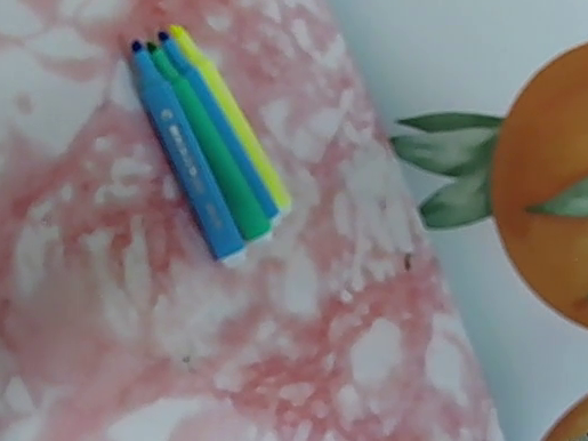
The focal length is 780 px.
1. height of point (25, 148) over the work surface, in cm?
0.0 cm.
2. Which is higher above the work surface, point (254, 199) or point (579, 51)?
Point (579, 51).
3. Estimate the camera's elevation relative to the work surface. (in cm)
22.3 cm.
